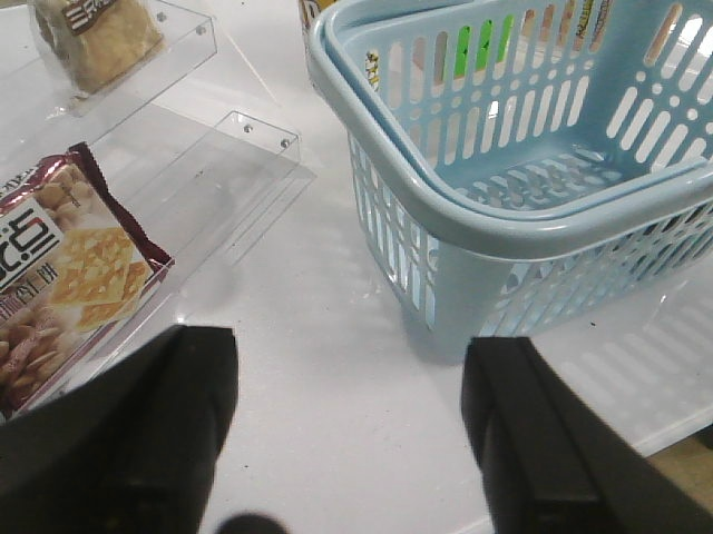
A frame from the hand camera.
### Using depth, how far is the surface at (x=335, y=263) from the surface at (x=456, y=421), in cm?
16.0

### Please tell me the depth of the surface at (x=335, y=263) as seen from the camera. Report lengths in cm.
45.9

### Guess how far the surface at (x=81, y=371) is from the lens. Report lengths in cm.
38.5

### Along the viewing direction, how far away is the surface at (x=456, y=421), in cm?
37.2

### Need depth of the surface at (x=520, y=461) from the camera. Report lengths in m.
0.077

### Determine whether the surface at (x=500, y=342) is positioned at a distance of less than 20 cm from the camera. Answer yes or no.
yes

